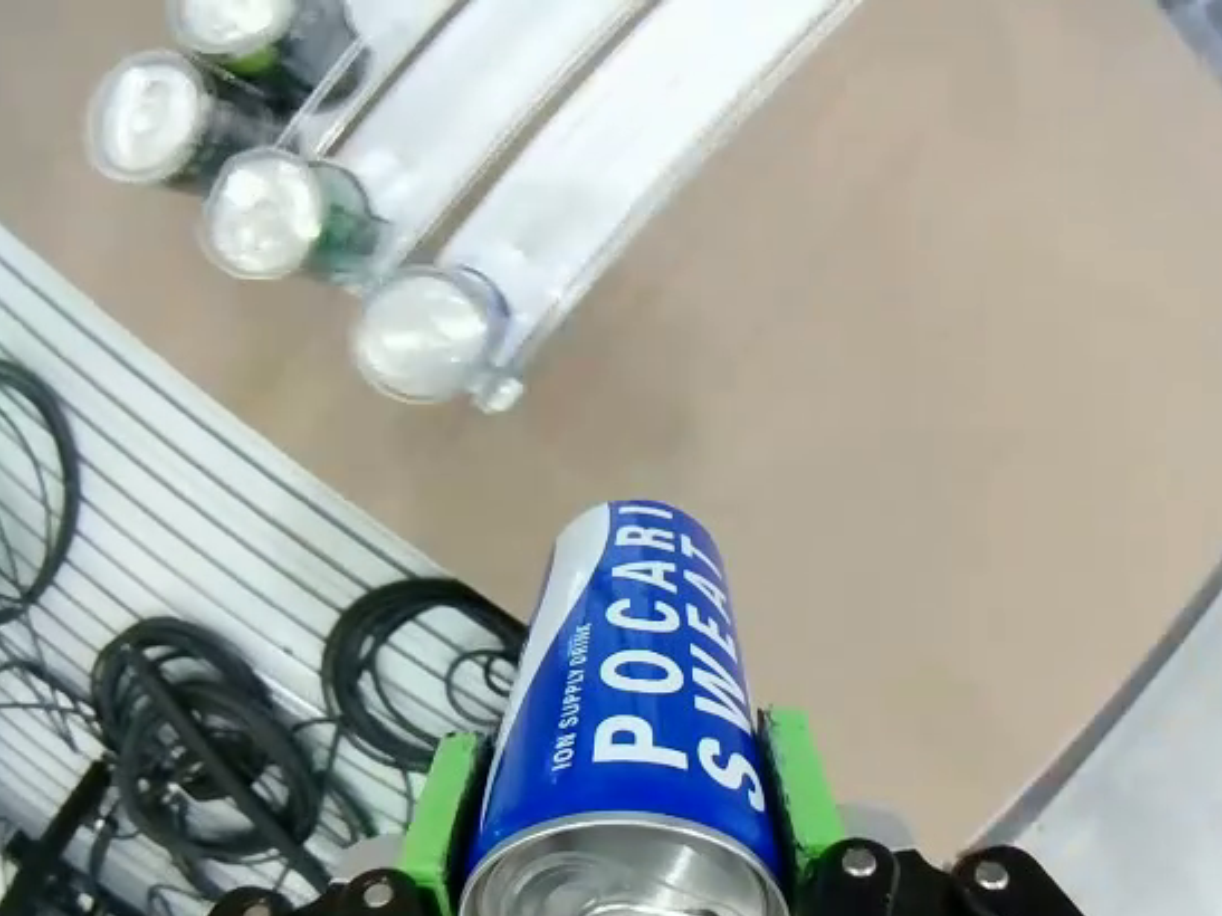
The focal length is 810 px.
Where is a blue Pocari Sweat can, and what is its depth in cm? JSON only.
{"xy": [624, 903], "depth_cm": 11.0}
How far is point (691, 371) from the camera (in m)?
0.442
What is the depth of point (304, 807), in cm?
63.4
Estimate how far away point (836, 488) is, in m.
0.476
